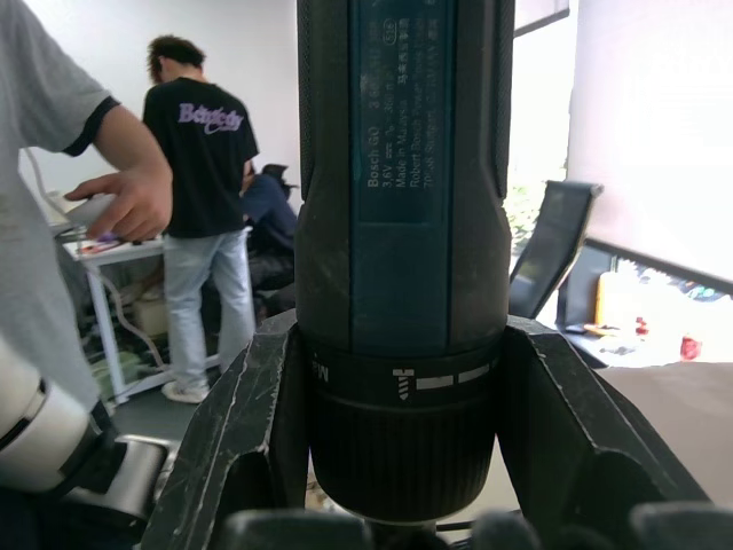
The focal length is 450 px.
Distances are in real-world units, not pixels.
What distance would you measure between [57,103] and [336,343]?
753mm

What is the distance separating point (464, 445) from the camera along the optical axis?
7.8cm

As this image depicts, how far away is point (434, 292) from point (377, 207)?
0.62 inches

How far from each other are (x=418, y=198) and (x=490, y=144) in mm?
14

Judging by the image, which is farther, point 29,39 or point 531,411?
point 29,39

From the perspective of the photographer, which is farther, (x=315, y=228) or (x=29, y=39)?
(x=29, y=39)

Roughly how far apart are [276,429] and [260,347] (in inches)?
0.69

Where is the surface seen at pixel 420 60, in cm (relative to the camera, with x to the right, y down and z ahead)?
(0.8, -3.0, 6.3)

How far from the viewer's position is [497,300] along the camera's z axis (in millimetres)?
74

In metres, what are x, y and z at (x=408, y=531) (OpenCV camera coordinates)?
(0.008, 0.049, 0.084)

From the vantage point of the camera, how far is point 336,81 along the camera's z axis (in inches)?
2.62

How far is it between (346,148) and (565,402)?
0.048 m

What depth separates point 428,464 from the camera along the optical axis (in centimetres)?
7.7

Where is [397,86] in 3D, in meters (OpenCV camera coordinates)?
(0.005, -0.027, 0.064)

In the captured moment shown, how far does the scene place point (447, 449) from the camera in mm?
77

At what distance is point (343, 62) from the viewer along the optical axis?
65mm

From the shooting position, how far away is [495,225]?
7.0 cm

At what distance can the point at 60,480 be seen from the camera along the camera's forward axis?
29.4 cm

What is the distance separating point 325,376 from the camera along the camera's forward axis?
3.01 inches

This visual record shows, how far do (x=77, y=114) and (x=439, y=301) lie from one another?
758mm

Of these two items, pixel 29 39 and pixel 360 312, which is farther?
pixel 29 39
